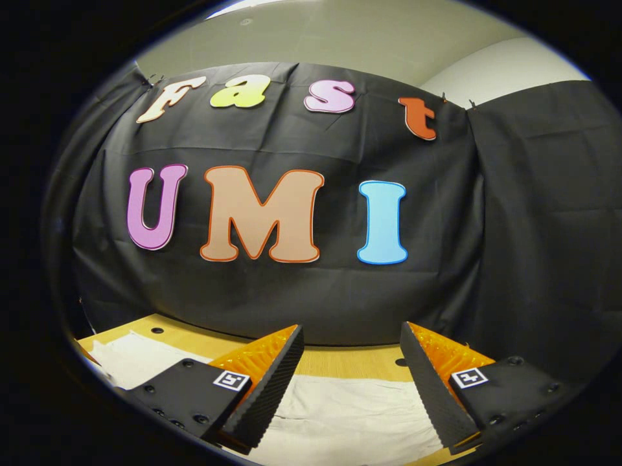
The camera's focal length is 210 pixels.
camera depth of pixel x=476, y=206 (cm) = 64.8
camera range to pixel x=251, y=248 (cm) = 57.8
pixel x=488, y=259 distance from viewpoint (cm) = 60.1
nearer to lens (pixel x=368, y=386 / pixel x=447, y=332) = pixel x=368, y=386
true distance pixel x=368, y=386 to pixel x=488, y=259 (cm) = 70.5
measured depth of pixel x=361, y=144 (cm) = 61.5
